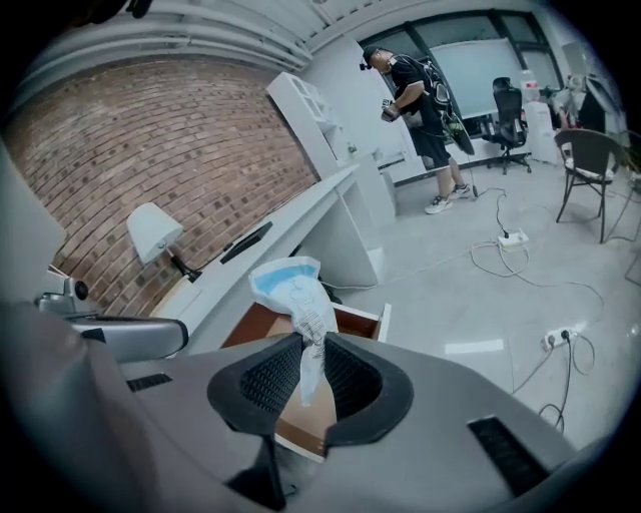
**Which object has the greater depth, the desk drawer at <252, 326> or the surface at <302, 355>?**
the desk drawer at <252, 326>

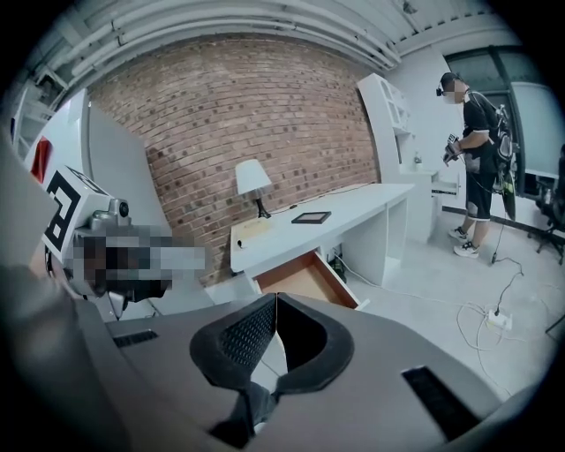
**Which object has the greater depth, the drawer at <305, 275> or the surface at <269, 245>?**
the drawer at <305, 275>

